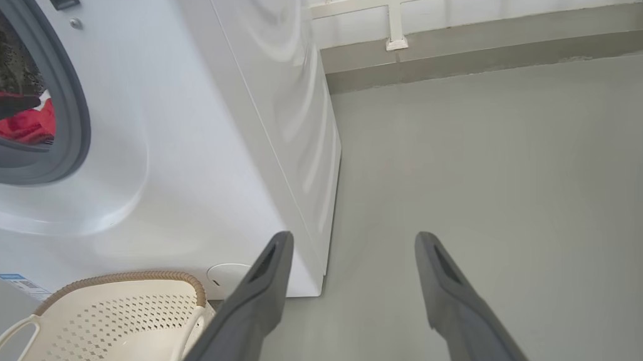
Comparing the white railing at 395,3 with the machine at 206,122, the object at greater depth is the white railing.
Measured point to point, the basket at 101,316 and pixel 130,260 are 137 mm apart.
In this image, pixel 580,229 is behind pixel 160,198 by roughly 100 mm.
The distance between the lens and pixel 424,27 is 994 mm.
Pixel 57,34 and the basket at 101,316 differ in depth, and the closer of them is pixel 57,34.
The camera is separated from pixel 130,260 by 445 mm.
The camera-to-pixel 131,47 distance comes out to 231 mm.
